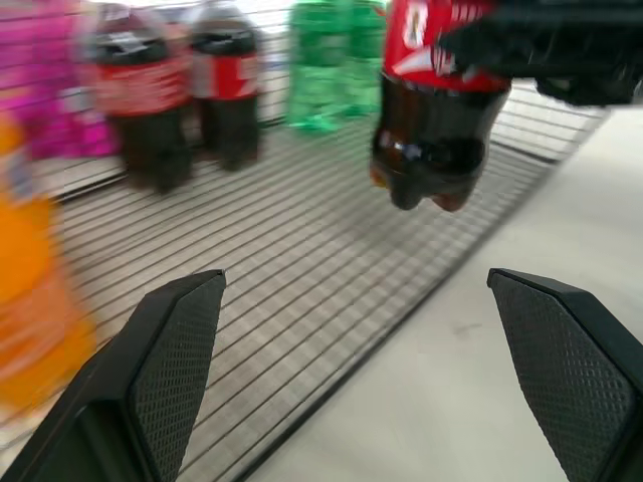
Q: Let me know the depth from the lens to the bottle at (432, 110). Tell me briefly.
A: 0.176 m, roughly.
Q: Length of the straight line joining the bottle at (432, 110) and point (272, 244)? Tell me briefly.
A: Straight line: 0.144 m.
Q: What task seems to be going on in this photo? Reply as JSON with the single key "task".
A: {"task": "moving drinks to or from a wire rack"}
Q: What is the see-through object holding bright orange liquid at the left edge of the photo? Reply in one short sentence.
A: It is a bottle of orange drink.
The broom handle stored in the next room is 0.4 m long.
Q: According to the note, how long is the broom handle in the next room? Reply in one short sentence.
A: The broom handle is 0.4 m long.
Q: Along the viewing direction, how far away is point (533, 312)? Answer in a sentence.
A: The depth is 0.085 m.
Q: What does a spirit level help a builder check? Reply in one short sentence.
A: It helps check whether a surface is level or upright.
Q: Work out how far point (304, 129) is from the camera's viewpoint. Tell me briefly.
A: Depth: 0.404 m.
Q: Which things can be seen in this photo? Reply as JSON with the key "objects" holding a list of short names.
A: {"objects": ["dark cola bottles", "orange drink bottle", "green bottles", "pink items", "wire rack", "black gripper fingers", "pale surface"]}
